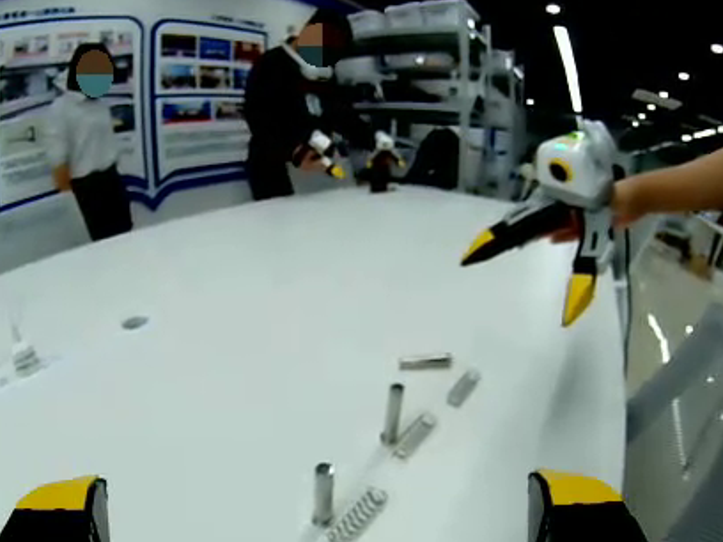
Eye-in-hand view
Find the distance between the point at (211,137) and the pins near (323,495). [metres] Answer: 2.51 m.
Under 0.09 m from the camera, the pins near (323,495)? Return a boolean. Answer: False
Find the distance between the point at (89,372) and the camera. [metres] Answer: 0.34 m.
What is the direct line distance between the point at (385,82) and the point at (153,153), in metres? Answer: 1.55 m.
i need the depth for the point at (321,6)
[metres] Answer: 2.70 m.
